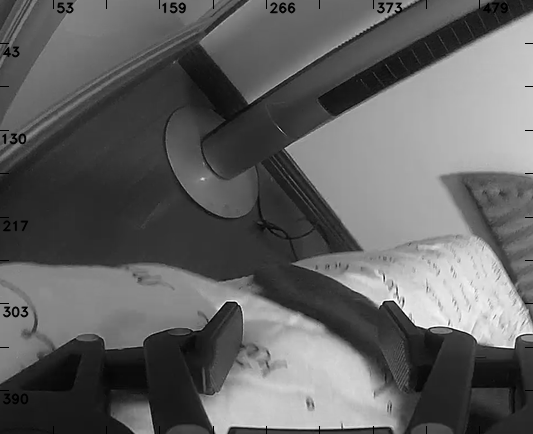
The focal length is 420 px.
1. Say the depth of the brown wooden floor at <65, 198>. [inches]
27.3 in
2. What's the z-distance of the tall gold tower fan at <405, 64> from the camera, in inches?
29.2 in
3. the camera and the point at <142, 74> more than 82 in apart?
No
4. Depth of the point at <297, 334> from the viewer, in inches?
6.4 in
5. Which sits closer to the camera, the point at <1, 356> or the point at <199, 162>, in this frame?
The point at <1, 356>
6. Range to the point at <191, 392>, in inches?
2.9 in
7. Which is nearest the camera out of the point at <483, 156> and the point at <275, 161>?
The point at <483, 156>
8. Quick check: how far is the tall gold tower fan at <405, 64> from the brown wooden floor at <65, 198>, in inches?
26.9 in
